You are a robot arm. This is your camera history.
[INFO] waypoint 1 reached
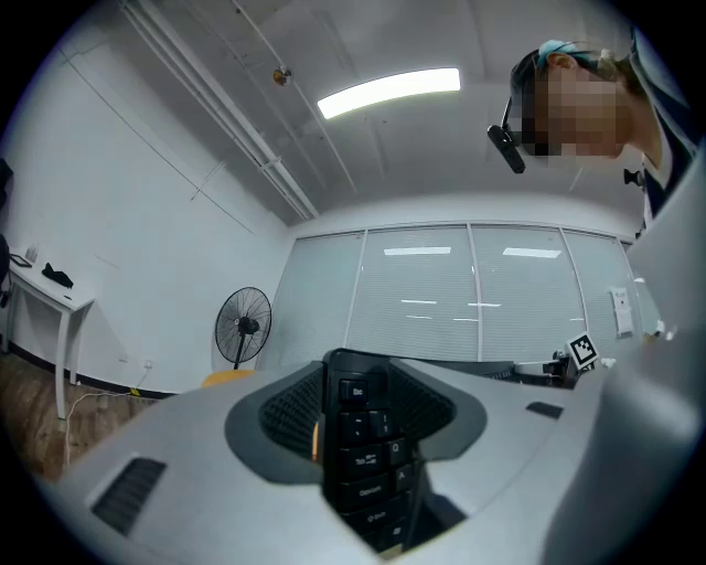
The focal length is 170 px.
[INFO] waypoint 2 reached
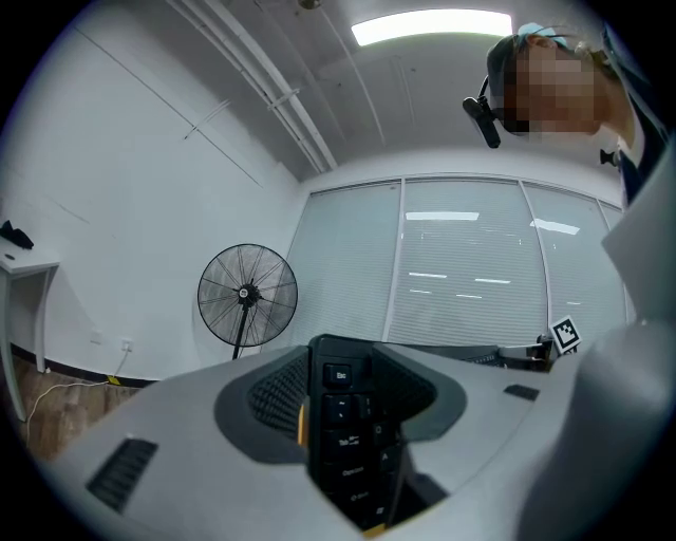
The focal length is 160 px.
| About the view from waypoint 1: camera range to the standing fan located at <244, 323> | 1.41 m. |
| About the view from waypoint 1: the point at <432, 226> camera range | 1.54 m. |
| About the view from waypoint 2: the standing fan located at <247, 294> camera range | 1.04 m. |
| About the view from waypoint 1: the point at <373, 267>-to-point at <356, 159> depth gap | 0.42 m. |
